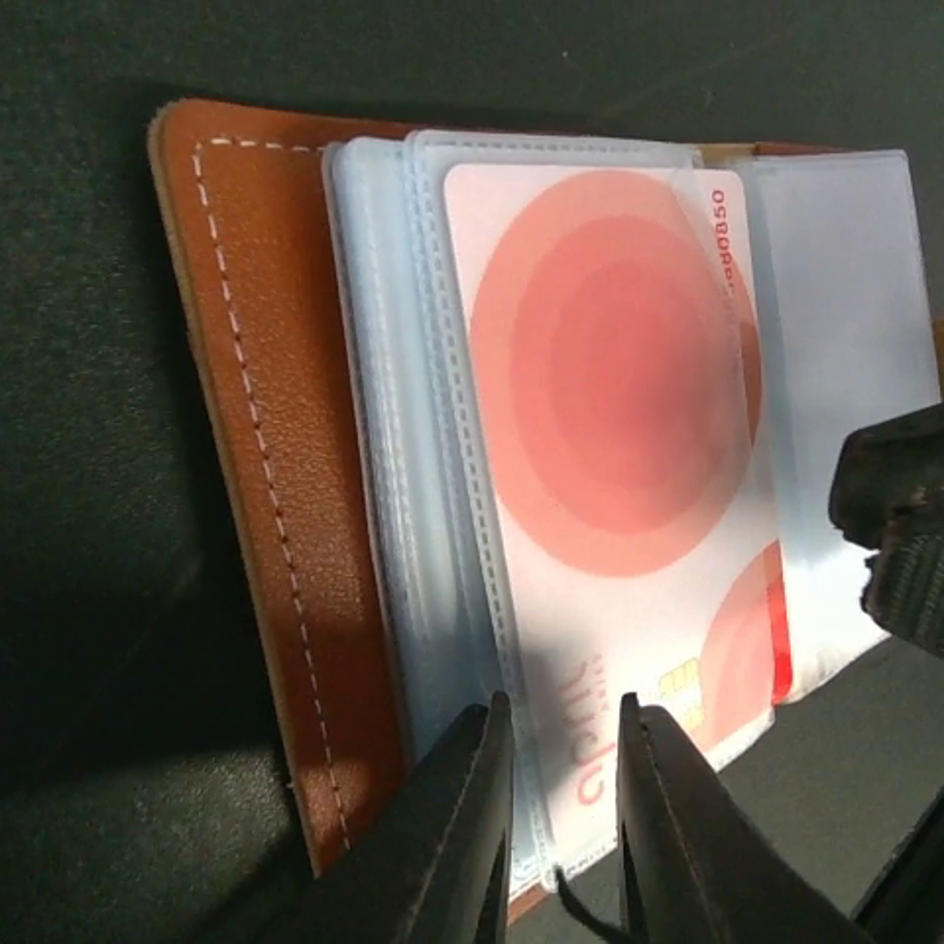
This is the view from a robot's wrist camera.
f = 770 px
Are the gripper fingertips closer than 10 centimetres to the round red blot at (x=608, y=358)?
Yes.
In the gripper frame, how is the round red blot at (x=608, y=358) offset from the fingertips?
0.6 centimetres to the right, then 4.1 centimetres up, then 2.7 centimetres forward.
